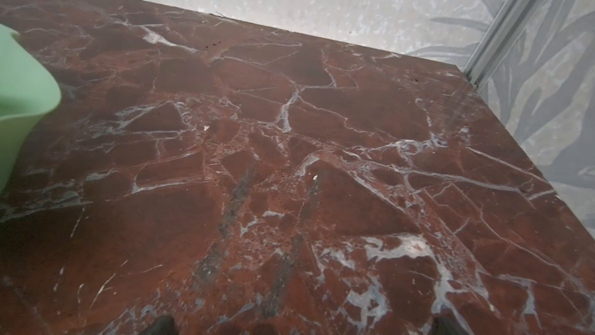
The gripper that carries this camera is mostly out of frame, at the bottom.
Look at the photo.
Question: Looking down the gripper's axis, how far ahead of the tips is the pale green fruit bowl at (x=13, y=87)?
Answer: 8.5 centimetres forward.

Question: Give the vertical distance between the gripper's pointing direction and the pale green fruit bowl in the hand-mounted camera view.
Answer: Jog 6.6 centimetres up.

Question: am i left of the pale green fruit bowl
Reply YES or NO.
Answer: NO

